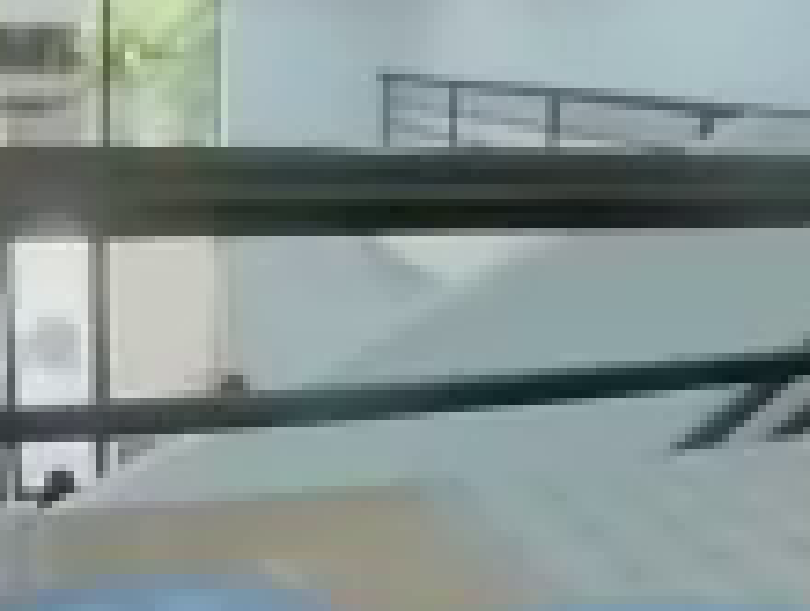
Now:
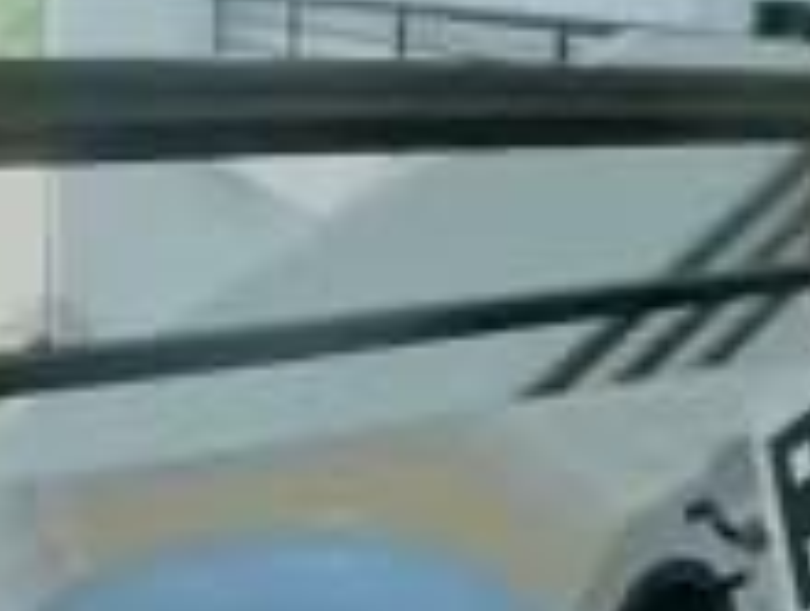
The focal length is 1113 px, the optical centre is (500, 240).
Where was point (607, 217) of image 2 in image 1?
[738, 292]
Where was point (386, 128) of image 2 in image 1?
[383, 213]
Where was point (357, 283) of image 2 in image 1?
[478, 349]
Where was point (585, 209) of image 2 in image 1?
[715, 284]
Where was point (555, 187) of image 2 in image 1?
[671, 271]
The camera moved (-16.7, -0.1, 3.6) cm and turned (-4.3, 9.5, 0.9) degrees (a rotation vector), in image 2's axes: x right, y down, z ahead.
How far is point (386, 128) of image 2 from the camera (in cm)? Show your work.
Match in image 1: (383, 213)
Lens distortion: small
Without the rotation = (383, 213) rotated by (4.3, -9.5, -0.9) degrees = (189, 130)
Disparity in x = 189 - 386 = -197 px
Pixels from centre = 189 - 500 = -311 px
Depth = (focal length * move right - pixels from centre * move ahead) / disparity = (1113 * (-16.7) - (-311) * 3.6) / (-197) = (-18587.1 - (-1119.6)) / (-197) = -17467.5 / (-197) = 88.7 cm
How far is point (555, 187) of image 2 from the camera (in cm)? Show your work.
Match in image 1: (671, 271)
Lens distortion: small
Without the rotation = (671, 271) rotated by (4.3, -9.5, -0.9) degrees = (485, 186)
Disparity in x = 485 - 555 = -70 px
Pixels from centre = 485 - 500 = -15 px
Depth = (focal length * move right - pixels from centre * move ahead) / disparity = (1113 * (-16.7) - (-15) * 3.6) / (-70) = (-18587.1 - (-54)) / (-70) = -18533.1 / (-70) = 264.8 cm
